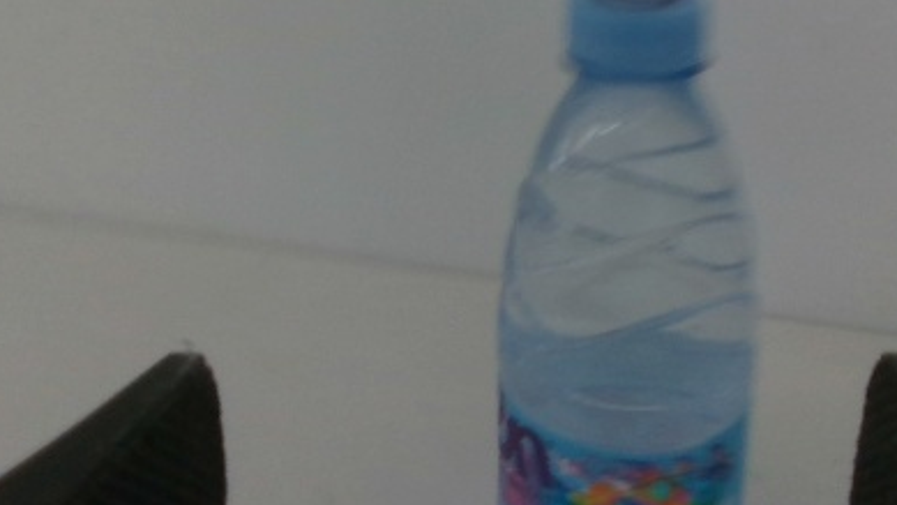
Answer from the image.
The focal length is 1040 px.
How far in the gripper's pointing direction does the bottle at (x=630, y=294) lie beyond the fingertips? about 10.0 cm
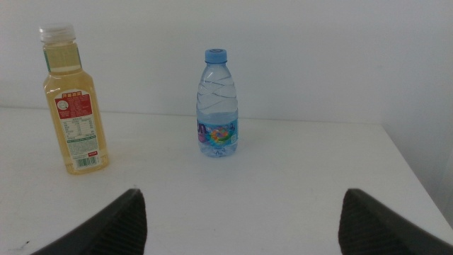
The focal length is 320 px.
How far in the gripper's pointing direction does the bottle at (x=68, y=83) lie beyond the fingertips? about 30.1 cm
